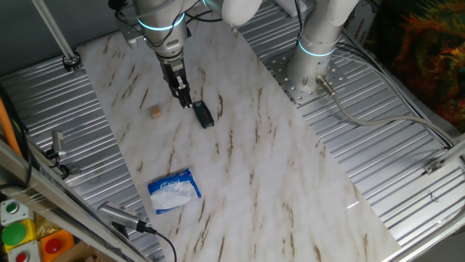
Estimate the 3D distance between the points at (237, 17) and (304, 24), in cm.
46.9
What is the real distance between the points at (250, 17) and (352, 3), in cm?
40.1
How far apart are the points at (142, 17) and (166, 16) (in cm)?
5.2
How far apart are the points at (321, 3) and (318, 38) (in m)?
0.122
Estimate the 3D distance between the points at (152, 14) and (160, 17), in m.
0.015
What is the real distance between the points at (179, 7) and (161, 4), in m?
0.052
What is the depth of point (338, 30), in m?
1.014
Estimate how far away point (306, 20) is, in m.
1.027
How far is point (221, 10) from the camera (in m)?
0.640
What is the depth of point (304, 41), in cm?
107.7
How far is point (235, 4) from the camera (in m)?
0.620
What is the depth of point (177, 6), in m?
0.672
